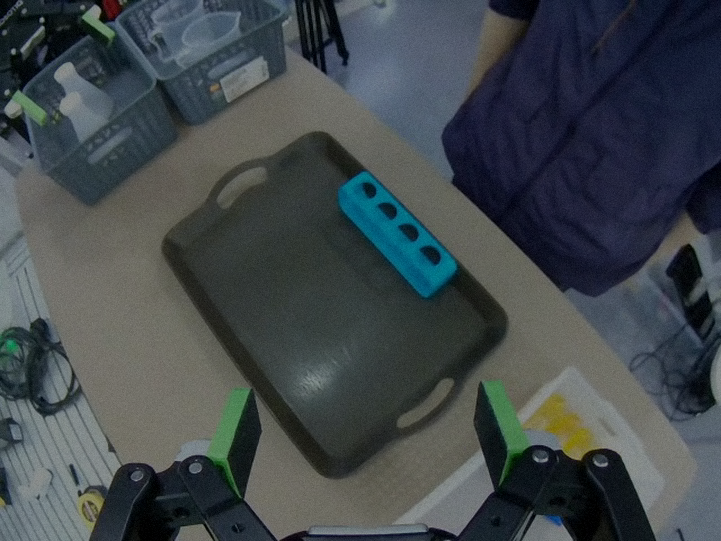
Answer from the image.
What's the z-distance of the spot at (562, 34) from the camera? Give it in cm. 39.1 centimetres
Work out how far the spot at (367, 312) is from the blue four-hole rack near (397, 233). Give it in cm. 10.2 centimetres
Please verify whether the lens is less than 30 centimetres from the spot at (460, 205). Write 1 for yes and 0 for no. 0
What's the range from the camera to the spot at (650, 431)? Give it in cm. 43.3 centimetres
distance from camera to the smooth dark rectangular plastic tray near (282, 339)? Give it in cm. 49.0 centimetres
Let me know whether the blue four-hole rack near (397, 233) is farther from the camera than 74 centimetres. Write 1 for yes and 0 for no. 0
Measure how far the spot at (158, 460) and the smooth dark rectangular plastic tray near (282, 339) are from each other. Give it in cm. 23.1 centimetres
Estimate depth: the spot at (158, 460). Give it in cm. 44.1 centimetres
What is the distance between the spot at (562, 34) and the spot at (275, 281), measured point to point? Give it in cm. 47.9 centimetres
